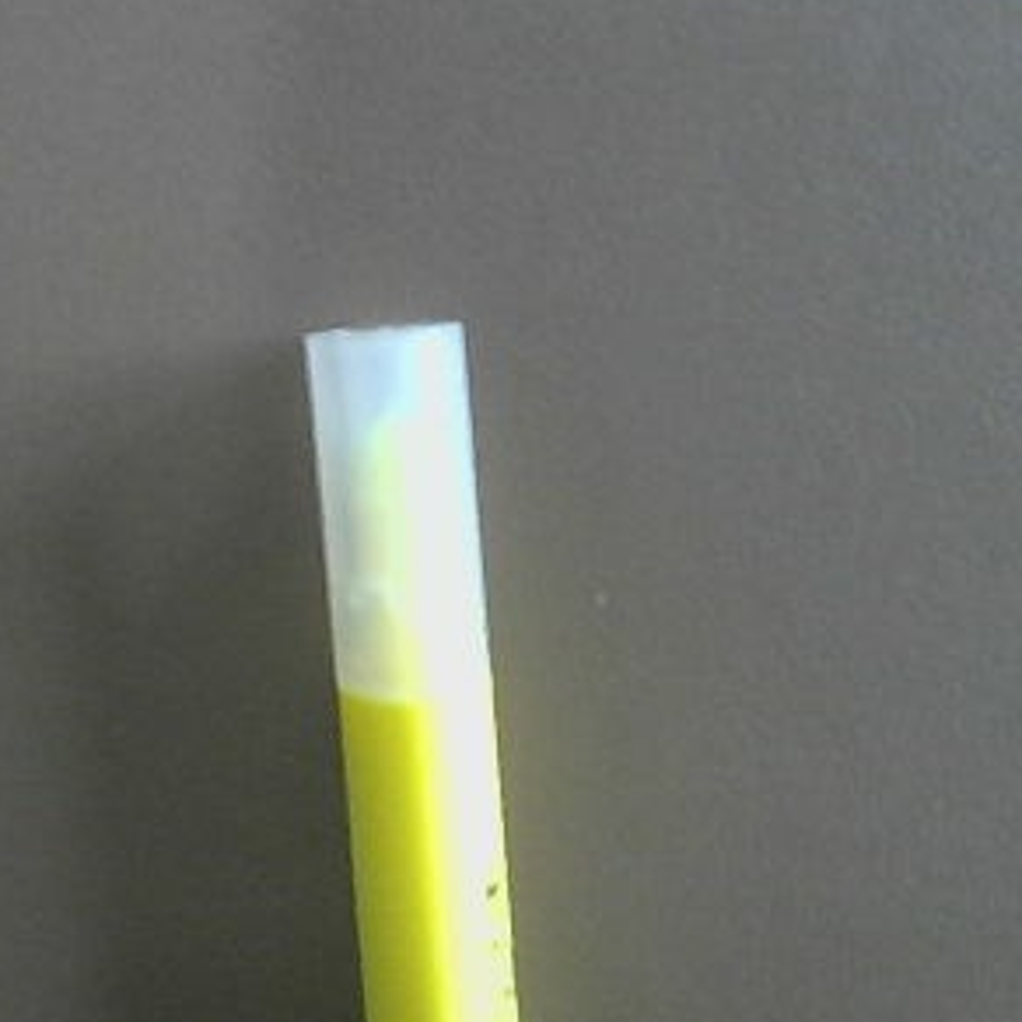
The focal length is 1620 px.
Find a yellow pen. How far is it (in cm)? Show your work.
Pixel: (418, 897)
Edges: (343, 793), (500, 779)
Size in pixels = sqrt((500 - 343)**2 + (793 - 779)**2) = 158 px
True size ~ 1.6 cm
Depth = focal length * true size / size in pixels = 1620 * 1.6 / 158 = 16.4 cm
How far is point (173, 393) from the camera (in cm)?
16.6
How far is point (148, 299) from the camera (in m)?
0.165
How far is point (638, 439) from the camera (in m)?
0.168
